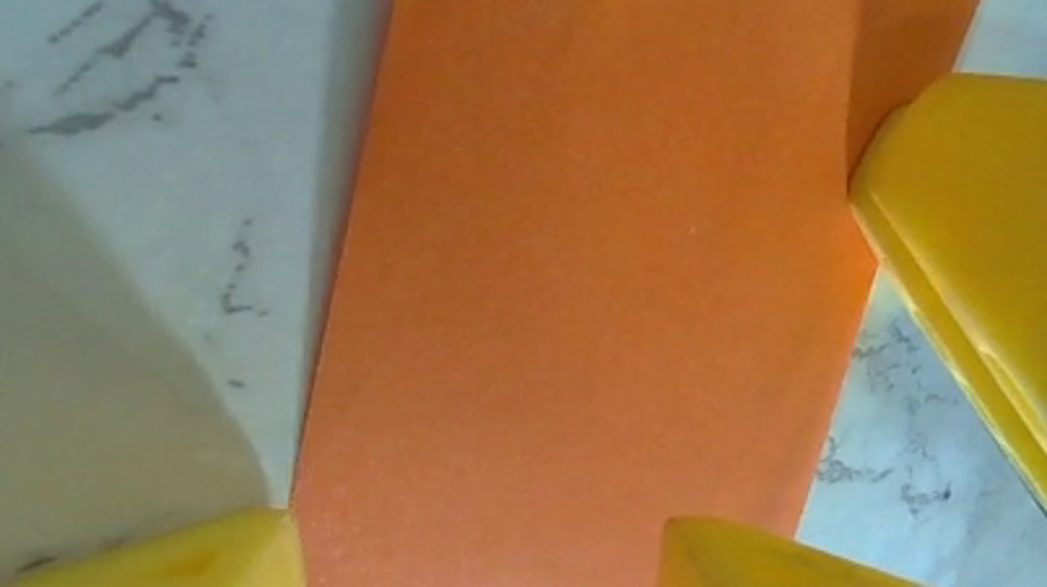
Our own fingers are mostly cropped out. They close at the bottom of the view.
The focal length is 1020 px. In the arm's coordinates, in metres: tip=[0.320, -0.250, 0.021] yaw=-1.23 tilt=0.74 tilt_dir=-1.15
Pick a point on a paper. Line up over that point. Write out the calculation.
Paper: at (632, 151)
Going straight down, the gripper lands at: (415, 513)
Offset right in the image ≈ 0.027 m
Offset up in the image ≈ 0.032 m
Image right, in the arm's axes = (cos(yaw), sin(yaw)) = (cos(-1.23), sin(-1.23)) = (0.334, -0.942)
Image up, in the arm's axes = (-sin(yaw), cos(yaw)) = (0.942, 0.334)
Move = offset right × image right + offset up × image up = 0.027 × (0.334, -0.942) + 0.032 × (0.942, 0.334) = (0.039, -0.015) m
Target = tip + move = (0.320, -0.250) + (0.039, -0.015) = (0.359, -0.265) m
Distance to move = √(0.039² + (-0.015)²) = 0.042 m
Lined up to begin with (within 0.02 m)? 0.042 ≥ 0.02, so no
